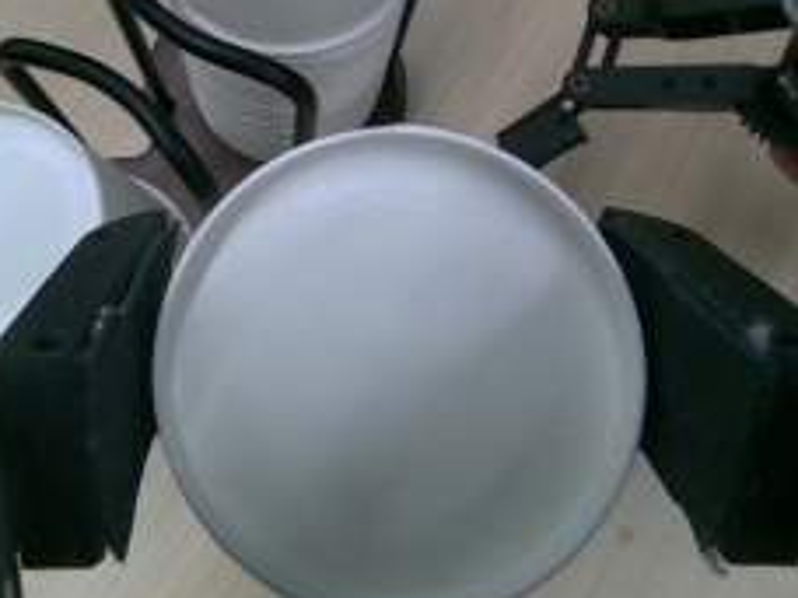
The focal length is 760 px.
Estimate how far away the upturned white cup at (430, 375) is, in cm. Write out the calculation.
Physical size ≈ 5.4 cm
Endpoints: (155, 375), (645, 375)
Apparent size = 645 - 155 = 490 px
Distance from the camera = focal length * physical size / apparent size = 760 * 5.4 / 490 = 8.4 cm
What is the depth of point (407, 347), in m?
0.084
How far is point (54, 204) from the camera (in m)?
0.160
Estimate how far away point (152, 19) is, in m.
0.189
